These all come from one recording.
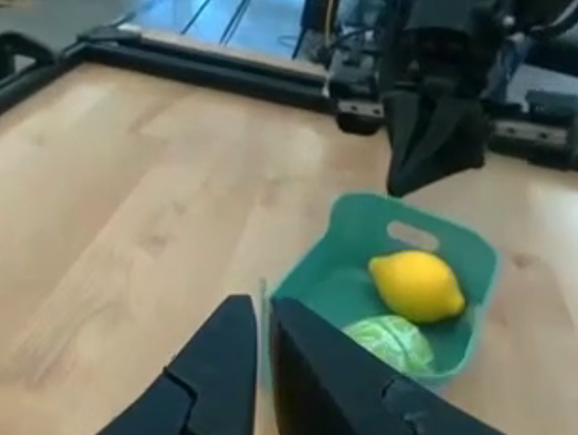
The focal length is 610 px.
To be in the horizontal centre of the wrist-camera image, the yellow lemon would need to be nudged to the left.
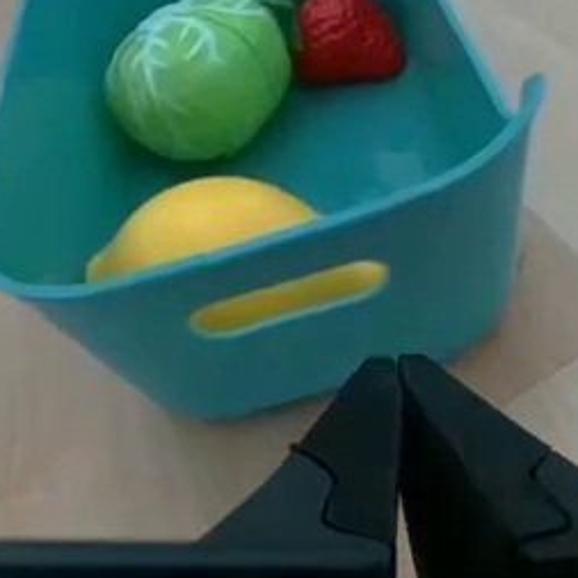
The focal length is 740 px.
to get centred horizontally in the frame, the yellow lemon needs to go right.
